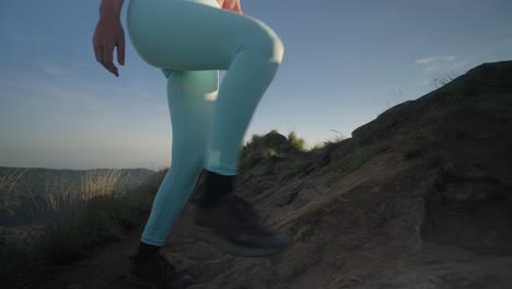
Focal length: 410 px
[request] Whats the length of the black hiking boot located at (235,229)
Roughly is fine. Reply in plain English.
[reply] In the real world, the longest dimension of the black hiking boot located at (235,229) is about 27 centimetres.
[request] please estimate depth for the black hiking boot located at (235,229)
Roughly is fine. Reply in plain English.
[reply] The photo places the black hiking boot located at (235,229) at a depth of 114 centimetres.
